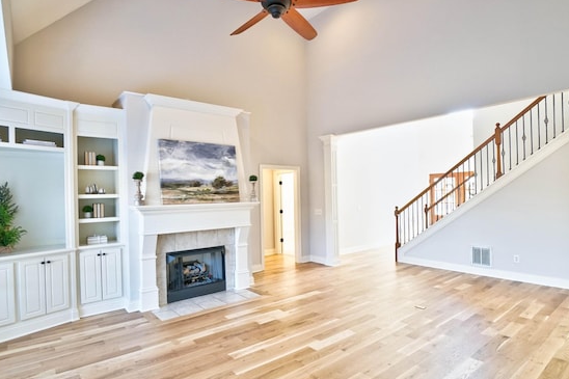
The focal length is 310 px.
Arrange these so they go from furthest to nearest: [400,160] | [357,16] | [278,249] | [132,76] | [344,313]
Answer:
[400,160] → [278,249] → [357,16] → [132,76] → [344,313]

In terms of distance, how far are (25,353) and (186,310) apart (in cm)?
174

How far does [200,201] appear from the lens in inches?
190

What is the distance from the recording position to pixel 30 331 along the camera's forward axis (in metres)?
3.65

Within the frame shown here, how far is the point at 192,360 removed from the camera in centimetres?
300

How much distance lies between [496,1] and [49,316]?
7.37m

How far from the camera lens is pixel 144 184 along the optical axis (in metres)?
4.44

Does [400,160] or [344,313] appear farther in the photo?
[400,160]

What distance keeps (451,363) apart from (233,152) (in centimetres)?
404

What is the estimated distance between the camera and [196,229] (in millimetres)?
4765

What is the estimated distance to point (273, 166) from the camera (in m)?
6.71

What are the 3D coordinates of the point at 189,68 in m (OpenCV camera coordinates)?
(-1.72, -2.20, 5.65)

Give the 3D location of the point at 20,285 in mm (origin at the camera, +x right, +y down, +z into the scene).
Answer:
(-3087, 1116, 3587)

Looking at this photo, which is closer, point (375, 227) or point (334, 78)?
point (334, 78)

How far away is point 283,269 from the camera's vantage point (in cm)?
653

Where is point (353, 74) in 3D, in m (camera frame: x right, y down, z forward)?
(1.39, -2.33, 6.38)

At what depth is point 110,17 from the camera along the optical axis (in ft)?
15.8

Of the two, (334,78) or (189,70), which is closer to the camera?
(189,70)

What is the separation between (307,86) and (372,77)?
1.75 m

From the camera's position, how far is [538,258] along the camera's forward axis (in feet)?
17.3

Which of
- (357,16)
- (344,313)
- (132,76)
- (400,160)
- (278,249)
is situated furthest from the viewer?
(400,160)

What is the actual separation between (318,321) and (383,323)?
30.9 inches

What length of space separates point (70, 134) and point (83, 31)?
171 centimetres
